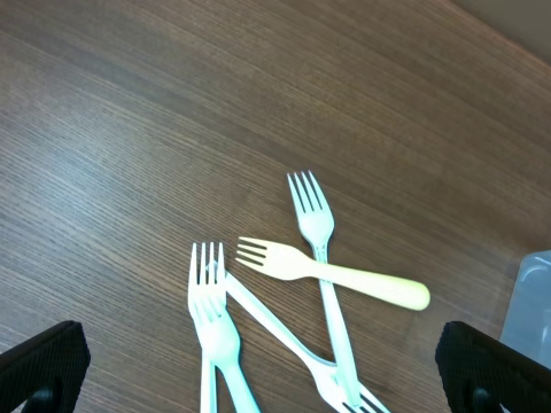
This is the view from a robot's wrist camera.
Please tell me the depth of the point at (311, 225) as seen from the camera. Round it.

That's 28 cm.

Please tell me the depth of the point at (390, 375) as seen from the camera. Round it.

That's 28 cm.

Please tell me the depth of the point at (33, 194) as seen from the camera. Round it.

That's 26 cm.

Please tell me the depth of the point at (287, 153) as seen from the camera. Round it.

That's 31 cm.

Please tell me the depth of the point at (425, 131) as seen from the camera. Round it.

That's 34 cm.

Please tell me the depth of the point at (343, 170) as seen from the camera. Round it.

That's 31 cm.

